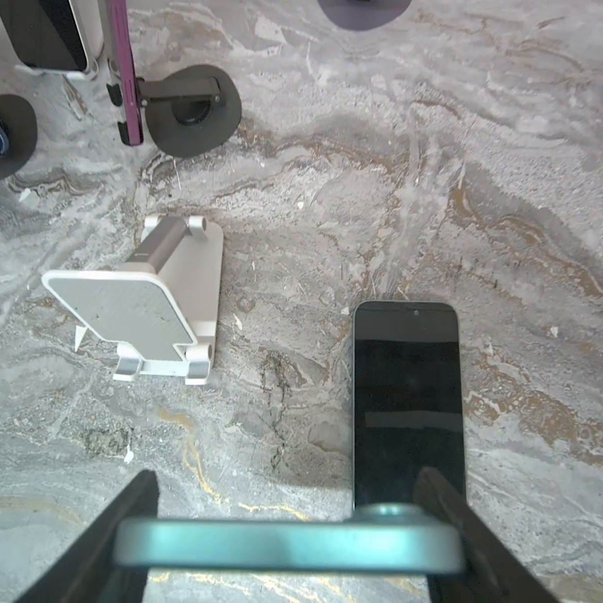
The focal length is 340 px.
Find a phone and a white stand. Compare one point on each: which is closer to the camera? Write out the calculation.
Phone: pixel (406, 380), depth ~ 22.6 cm
White stand: pixel (148, 304), depth ~ 17.6 cm
Compare the depths: 17.6 < 22.6
Answer: white stand
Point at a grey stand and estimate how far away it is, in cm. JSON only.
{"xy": [11, 107], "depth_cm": 31.1}
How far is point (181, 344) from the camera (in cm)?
21.4
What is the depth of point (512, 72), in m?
0.28
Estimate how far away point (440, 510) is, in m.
0.08
